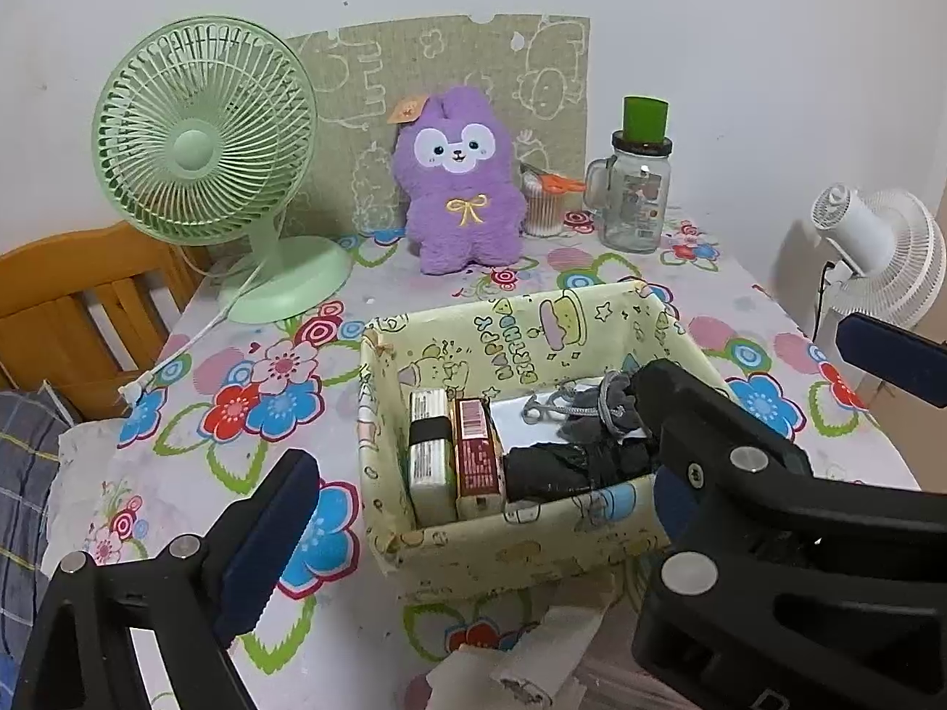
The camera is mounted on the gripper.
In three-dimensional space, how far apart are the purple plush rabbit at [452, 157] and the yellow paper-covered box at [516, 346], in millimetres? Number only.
262
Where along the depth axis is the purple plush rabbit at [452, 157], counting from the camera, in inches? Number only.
18.2
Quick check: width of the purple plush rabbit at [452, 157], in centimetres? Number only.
12.1
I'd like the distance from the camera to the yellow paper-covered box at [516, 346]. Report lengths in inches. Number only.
12.0
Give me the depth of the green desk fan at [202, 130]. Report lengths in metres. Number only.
0.276
